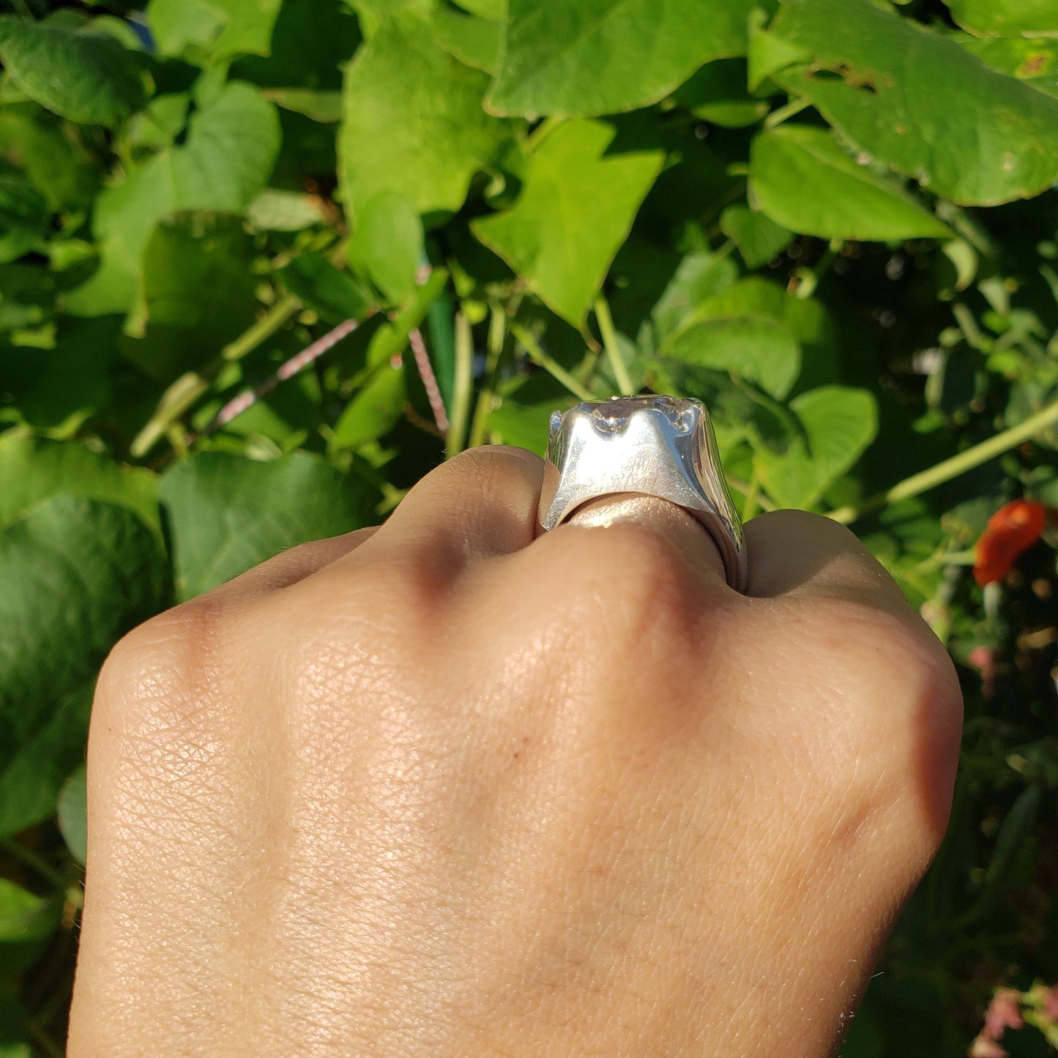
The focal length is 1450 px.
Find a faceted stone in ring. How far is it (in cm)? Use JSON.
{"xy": [632, 405], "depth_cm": 15.1}
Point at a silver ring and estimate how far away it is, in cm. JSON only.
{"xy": [642, 466], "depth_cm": 14.7}
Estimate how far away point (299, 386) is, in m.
0.219
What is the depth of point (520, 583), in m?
0.136
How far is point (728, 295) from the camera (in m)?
0.199
